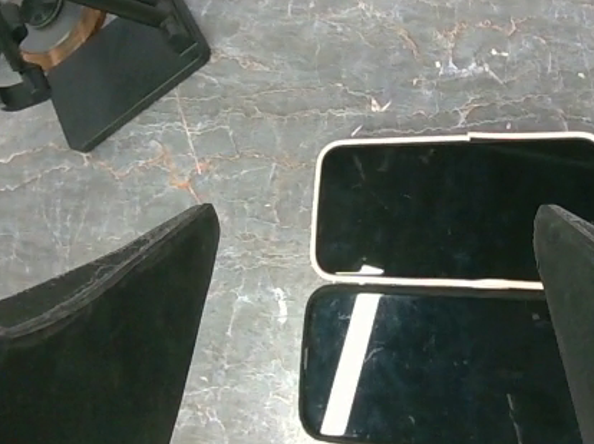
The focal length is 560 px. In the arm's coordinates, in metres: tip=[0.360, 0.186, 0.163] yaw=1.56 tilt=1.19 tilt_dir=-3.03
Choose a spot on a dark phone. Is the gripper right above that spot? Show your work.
Dark phone: at (411, 211)
Spot straight below the gripper: (458, 263)
Gap right in the picture ≈ -0.023 m
Gap up in the picture ≈ 0.027 m
Picture right, in the arm's axes = (cos(yaw), sin(yaw)) = (cos(1.56), sin(1.56)) = (0.011, 1.000)
Picture up, in the arm's axes = (-sin(yaw), cos(yaw)) = (-1.000, 0.011)
Move = gap right · picture right + gap up · picture up = -0.023 · (0.011, 1.000) + 0.027 · (-1.000, 0.011) = (-0.027, -0.023) m
Goal = tip + move = (0.360, 0.186) + (-0.027, -0.023) = (0.333, 0.163) m
Length of the move = √((-0.027)² + (-0.023)²) = 0.035 m
Lined up (within 0.02 m)? 0.035 ≥ 0.02, so no
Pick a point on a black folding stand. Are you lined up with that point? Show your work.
Black folding stand: at (149, 47)
Spot straight below the gripper: (458, 263)
Gap right in the picture ≈ -0.197 m
Gap up in the picture ≈ 0.144 m
Picture right, in the arm's axes = (cos(yaw), sin(yaw)) = (cos(1.56), sin(1.56)) = (0.011, 1.000)
Picture up, in the arm's axes = (-sin(yaw), cos(yaw)) = (-1.000, 0.011)
Move = gap right · picture right + gap up · picture up = -0.197 · (0.011, 1.000) + 0.144 · (-1.000, 0.011) = (-0.146, -0.195) m
Goal = tip + move = (0.360, 0.186) + (-0.146, -0.195) = (0.214, -0.009) m
Length of the move = √((-0.146)² + (-0.195)²) = 0.244 m
Lined up (within 0.02 m)? 0.244 ≥ 0.02, so no
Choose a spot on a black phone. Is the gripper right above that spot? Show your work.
Black phone: at (446, 373)
Spot straight below the gripper: (458, 263)
Gap right in the picture ≈ -0.008 m
Gap up in the picture ≈ -0.050 m
Picture right, in the arm's axes = (cos(yaw), sin(yaw)) = (cos(1.56), sin(1.56)) = (0.011, 1.000)
Picture up, in the arm's axes = (-sin(yaw), cos(yaw)) = (-1.000, 0.011)
Move = gap right · picture right + gap up · picture up = -0.008 · (0.011, 1.000) + (-0.050) · (-1.000, 0.011) = (0.050, -0.009) m
Goal = tip + move = (0.360, 0.186) + (0.050, -0.009) = (0.410, 0.177) m
Length of the move = √(0.050² + (-0.009)²) = 0.051 m
Lined up (within 0.02 m)? 0.051 ≥ 0.02, so no
